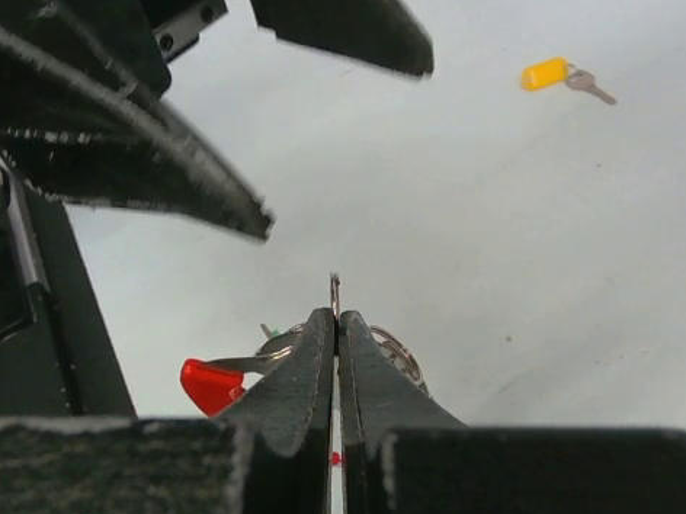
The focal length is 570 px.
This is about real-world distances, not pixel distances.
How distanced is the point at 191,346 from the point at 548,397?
25.5 centimetres

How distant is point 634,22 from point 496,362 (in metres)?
0.404

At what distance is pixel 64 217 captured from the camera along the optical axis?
538 mm

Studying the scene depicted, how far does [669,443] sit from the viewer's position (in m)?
0.034

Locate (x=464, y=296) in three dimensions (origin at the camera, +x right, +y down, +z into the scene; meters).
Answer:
(0.088, 0.029, 0.415)

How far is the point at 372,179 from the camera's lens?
0.498 meters

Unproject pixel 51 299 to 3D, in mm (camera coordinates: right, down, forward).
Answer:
(-249, 37, 483)

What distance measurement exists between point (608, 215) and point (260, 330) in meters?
0.280

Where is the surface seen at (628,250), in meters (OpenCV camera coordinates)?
(0.210, -0.005, 0.416)

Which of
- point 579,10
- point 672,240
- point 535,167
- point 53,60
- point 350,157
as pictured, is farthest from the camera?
point 579,10

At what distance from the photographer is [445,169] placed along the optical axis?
491 millimetres

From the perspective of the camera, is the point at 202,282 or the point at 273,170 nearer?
the point at 202,282

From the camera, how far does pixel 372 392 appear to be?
89 mm

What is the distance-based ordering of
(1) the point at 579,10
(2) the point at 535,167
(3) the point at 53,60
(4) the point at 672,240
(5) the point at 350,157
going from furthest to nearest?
(1) the point at 579,10 > (5) the point at 350,157 > (2) the point at 535,167 > (4) the point at 672,240 > (3) the point at 53,60

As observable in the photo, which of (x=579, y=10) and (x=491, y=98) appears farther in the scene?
(x=579, y=10)

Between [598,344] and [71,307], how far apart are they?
1.346 ft

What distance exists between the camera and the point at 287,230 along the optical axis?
481mm

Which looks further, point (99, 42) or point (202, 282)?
point (202, 282)

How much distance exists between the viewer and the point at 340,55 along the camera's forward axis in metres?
0.194

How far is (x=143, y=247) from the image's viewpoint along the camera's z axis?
49.4cm

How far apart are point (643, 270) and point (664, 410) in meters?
0.104

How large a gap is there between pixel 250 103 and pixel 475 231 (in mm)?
280

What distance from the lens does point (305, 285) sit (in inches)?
17.49
